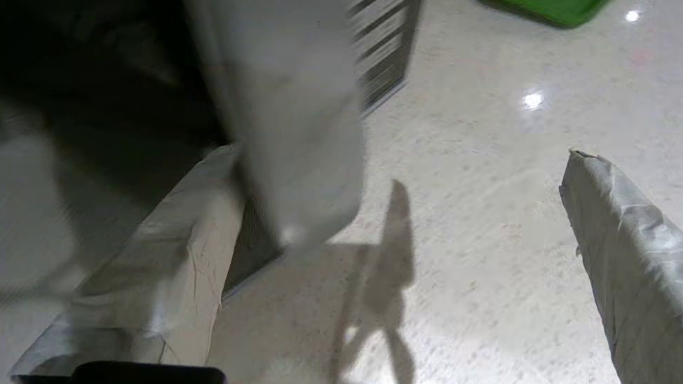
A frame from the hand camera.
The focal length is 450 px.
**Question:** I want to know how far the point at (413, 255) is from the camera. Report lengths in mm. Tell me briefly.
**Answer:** From where the picture was taken, the point at (413, 255) is about 297 millimetres away.

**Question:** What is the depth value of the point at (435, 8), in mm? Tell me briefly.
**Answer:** In this image, the depth of the point at (435, 8) is roughly 362 millimetres.

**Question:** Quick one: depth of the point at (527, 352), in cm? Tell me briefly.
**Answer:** The point at (527, 352) has a depth from the camera of 27.8 centimetres.

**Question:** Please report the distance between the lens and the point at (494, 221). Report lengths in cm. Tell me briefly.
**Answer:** Measured from the camera, the point at (494, 221) is 30.5 centimetres away.

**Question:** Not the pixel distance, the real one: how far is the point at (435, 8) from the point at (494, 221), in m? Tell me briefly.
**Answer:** The point at (435, 8) and the point at (494, 221) are 0.181 metres apart.

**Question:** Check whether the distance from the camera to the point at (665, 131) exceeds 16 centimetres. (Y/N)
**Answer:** Y

